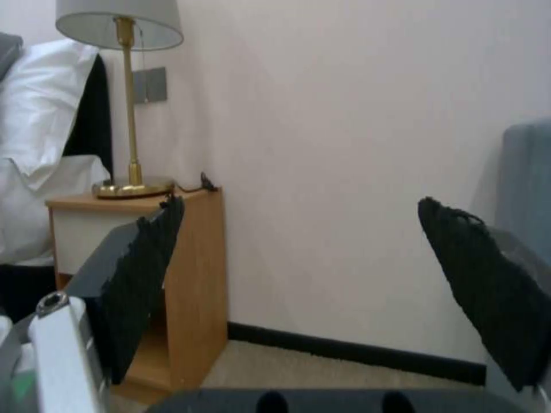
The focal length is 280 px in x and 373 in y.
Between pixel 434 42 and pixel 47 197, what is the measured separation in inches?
46.99

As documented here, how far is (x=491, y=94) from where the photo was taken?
751mm

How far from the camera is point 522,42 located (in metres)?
0.721

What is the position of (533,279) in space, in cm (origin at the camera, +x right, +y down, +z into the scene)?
(6.7, 1.5, 7.3)

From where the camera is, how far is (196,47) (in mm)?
991

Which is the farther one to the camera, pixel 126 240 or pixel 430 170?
pixel 430 170

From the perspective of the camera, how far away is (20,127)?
0.857 metres

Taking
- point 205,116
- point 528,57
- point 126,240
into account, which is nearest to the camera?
point 126,240

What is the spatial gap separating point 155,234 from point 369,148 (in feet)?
2.743

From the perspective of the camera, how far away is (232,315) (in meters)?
1.050

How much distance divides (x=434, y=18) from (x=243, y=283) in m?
0.860

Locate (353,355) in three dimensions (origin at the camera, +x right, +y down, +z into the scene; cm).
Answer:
(25.6, 37.6, 92.9)

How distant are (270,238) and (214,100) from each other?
0.417m

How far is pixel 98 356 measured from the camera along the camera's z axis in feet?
0.241

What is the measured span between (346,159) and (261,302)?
482 mm

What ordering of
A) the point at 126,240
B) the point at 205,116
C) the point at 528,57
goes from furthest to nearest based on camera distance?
1. the point at 205,116
2. the point at 528,57
3. the point at 126,240

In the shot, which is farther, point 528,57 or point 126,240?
point 528,57

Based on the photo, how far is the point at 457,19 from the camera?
75.8 centimetres

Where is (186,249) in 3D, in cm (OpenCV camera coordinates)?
(-25.2, 9.2, 78.5)

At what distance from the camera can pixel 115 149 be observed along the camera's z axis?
112.3cm

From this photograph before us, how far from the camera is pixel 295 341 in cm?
98.3

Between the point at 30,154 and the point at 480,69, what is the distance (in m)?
1.302
